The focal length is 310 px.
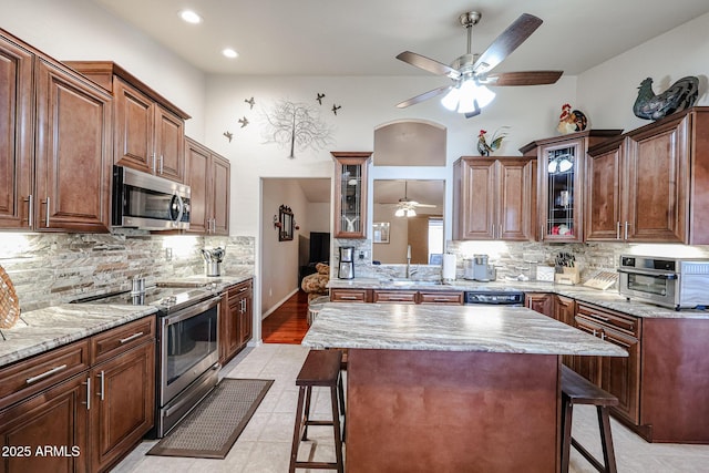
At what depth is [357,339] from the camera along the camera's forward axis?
147cm

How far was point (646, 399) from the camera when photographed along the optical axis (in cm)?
225

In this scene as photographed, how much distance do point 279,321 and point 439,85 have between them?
428 cm

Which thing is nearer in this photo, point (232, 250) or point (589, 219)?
point (589, 219)

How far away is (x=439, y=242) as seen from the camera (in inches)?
178

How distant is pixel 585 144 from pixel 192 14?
402 centimetres

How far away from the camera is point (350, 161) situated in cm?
369

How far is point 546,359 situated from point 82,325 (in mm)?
2483

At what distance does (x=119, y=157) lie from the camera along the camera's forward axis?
218cm

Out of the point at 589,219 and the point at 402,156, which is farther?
the point at 402,156

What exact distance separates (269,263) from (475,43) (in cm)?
445

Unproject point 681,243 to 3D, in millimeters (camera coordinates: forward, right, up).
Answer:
(2303, 2439, -50)

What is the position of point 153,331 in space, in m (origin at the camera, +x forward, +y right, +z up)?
(2.13, -1.38, -0.66)

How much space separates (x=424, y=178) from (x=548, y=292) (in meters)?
1.88

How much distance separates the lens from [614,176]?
291cm

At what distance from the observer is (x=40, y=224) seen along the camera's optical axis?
1.71 meters

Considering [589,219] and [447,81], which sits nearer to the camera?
[589,219]

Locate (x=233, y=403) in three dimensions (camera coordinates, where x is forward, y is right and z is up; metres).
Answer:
(2.66, -1.05, -1.44)

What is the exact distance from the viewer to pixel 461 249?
3947mm

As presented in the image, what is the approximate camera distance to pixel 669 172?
2393mm

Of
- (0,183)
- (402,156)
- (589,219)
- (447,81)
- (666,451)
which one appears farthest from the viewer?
(402,156)

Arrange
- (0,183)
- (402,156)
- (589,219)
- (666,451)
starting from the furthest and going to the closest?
1. (402,156)
2. (589,219)
3. (666,451)
4. (0,183)

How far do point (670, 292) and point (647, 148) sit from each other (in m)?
1.19
